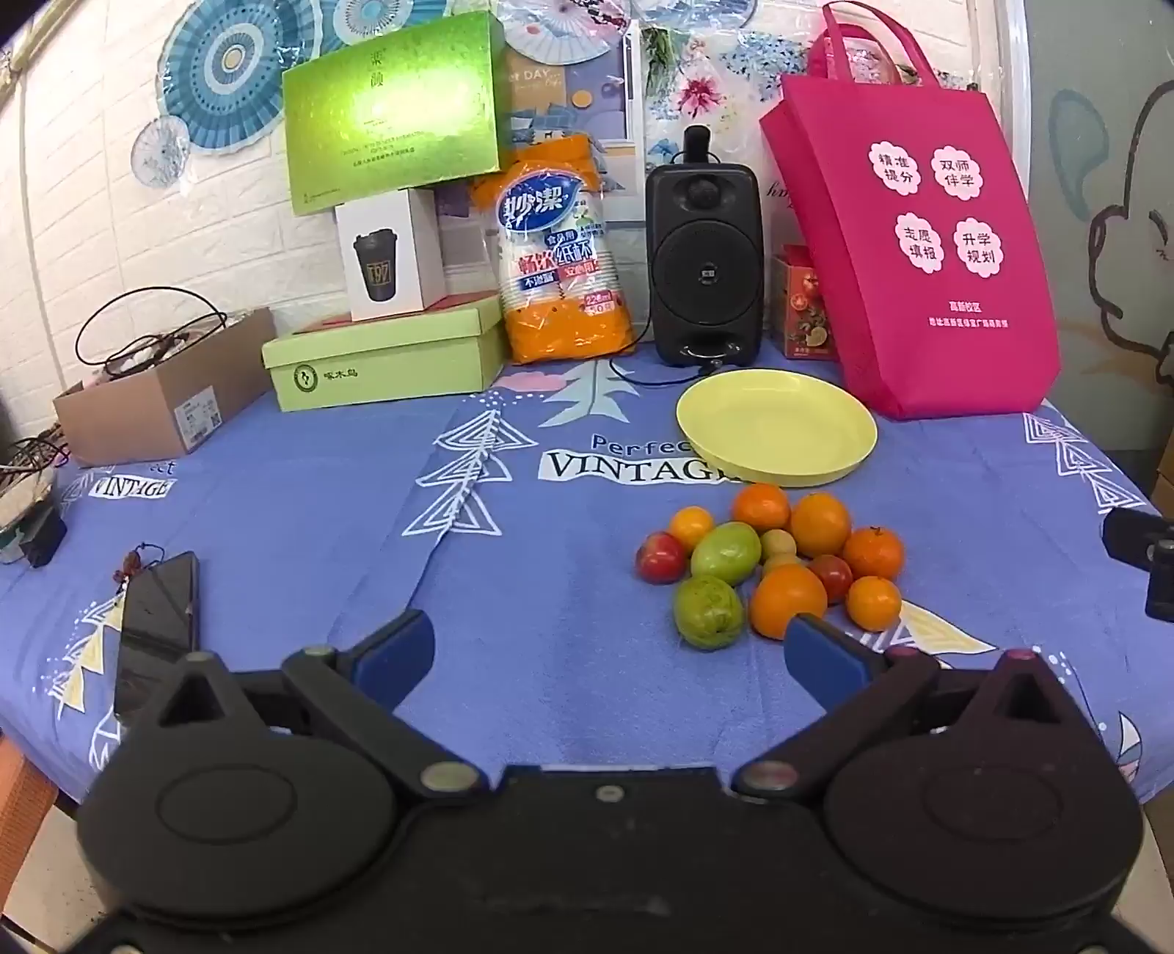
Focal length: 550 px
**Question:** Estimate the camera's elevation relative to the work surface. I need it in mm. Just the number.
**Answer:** 242

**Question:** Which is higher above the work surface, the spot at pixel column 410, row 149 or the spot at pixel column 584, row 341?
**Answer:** spot at pixel column 410, row 149

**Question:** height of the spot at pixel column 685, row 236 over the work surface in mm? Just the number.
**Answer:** 151

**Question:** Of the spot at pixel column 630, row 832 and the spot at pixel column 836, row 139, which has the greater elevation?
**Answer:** spot at pixel column 836, row 139

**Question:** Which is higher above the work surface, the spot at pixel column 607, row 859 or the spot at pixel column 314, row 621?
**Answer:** spot at pixel column 607, row 859

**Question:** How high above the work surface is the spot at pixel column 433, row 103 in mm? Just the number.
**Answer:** 331

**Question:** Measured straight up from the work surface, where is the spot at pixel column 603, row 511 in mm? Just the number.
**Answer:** 0

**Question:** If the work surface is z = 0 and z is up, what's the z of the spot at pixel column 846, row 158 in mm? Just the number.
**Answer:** 249

